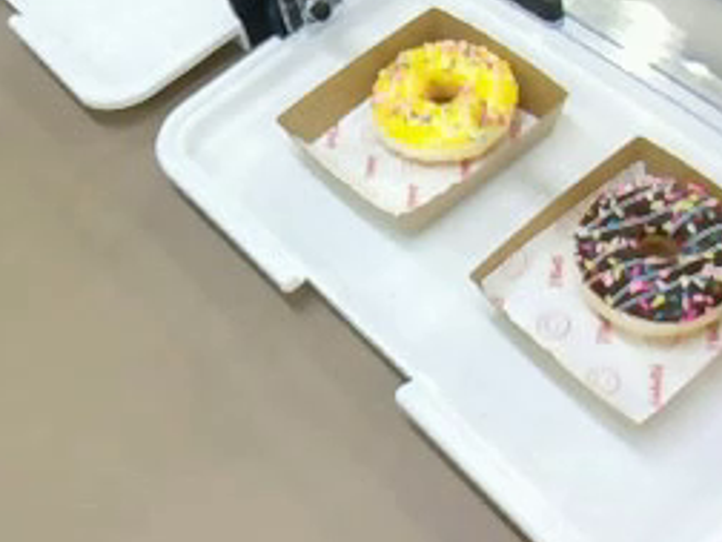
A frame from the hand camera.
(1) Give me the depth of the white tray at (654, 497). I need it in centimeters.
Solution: 47.8 centimeters from the camera.
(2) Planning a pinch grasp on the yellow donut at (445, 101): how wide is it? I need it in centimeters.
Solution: Just about 9.1 centimeters.
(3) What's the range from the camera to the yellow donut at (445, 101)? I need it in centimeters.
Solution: Somewhere near 64.6 centimeters.
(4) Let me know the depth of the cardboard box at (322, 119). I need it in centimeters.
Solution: Estimated at 67.7 centimeters.
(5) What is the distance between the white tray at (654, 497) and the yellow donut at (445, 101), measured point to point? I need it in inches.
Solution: Roughly 11.4 inches.
